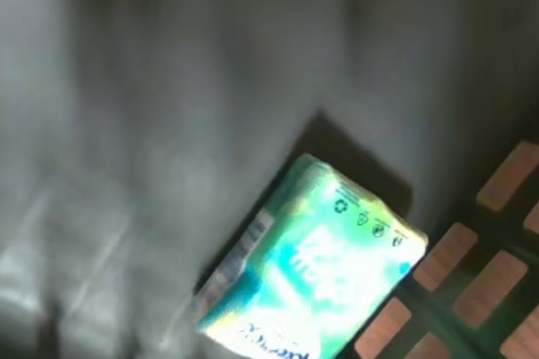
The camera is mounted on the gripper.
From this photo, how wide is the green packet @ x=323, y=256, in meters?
0.071 m
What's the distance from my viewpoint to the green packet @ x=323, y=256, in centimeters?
16.5 cm
